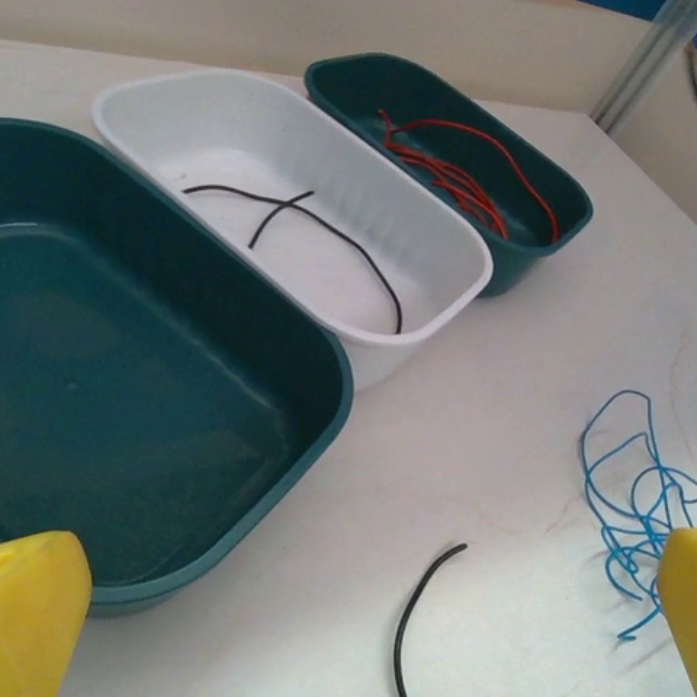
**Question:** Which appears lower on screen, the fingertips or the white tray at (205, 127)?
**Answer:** The fingertips are lower in the camera image.

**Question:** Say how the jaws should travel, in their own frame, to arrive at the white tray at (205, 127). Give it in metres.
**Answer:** It's 0.119 metres to the left, 0.037 metres up and 0.373 metres forward in the gripper's frame.

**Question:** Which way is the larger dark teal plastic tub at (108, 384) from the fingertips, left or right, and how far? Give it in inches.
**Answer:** Around 5.2 inches to the left.

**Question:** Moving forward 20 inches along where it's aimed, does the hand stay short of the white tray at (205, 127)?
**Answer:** No.

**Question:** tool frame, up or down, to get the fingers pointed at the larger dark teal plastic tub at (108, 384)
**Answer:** It's down.

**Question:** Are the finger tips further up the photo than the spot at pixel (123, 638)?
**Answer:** Yes.

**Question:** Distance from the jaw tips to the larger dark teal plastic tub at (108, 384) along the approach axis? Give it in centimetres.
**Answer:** It's 18.2 centimetres.

